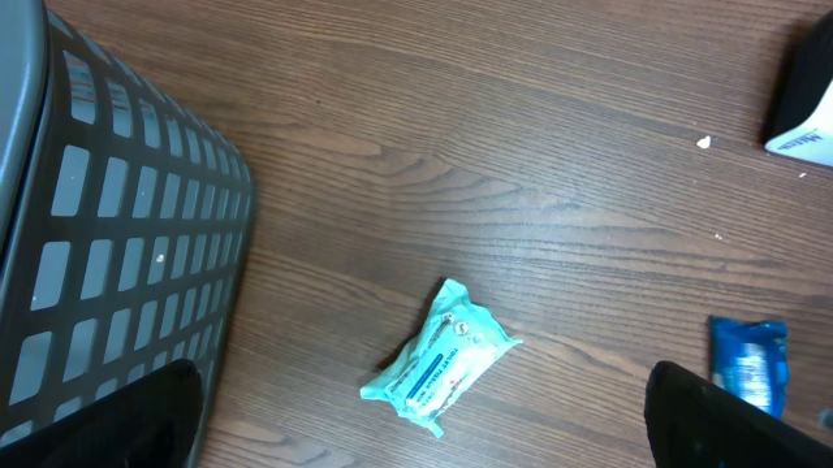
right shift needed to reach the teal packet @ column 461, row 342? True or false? True.
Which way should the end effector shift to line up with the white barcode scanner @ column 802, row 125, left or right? right
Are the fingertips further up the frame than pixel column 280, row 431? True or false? True.
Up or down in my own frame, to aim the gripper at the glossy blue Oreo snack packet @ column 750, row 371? down
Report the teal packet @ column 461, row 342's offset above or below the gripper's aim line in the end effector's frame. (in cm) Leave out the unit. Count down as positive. 16.6
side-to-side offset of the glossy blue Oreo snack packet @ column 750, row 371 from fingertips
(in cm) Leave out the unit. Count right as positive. 27.9
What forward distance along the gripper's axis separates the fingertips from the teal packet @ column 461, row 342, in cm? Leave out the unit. 21.0
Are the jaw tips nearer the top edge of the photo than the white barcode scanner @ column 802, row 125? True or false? False.
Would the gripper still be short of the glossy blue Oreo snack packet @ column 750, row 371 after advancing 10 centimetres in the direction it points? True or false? True.
